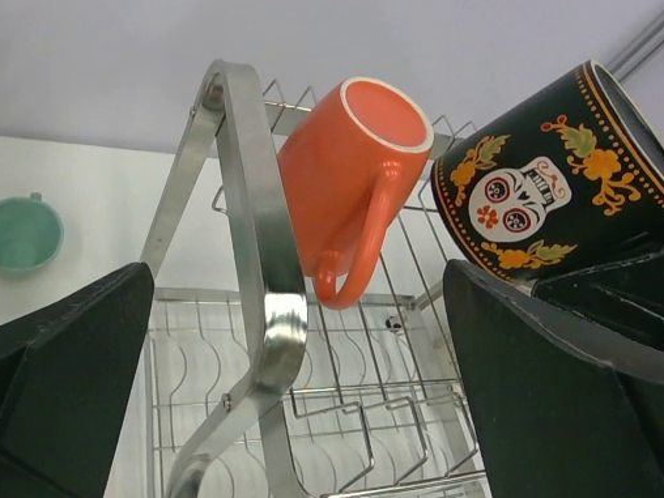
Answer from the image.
How far forward must the end effector still travel before its fingertips draw even with the black mug? 0.105 m
Tell me whether the black mug sits left of the fingers. no
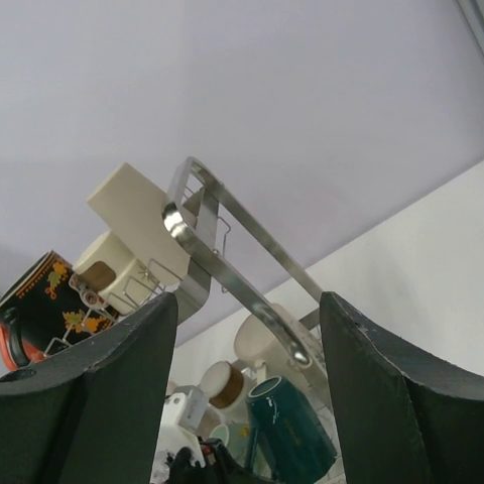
How far forward must the end effector still travel before its fingertips draw even with the teal mug? 0.048 m
Tell me whether the teal mug sits left of the fingers. no
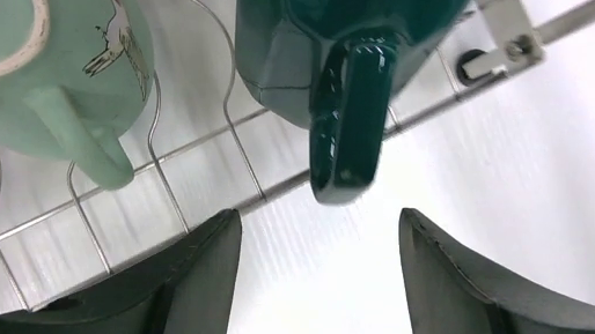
How far forward must the end effector still travel before its fingertips draw even with the light green mug seen at <43, 35>? 0.042 m
Tell me whether the light green mug seen at <43, 35> sits left of the fingers. yes
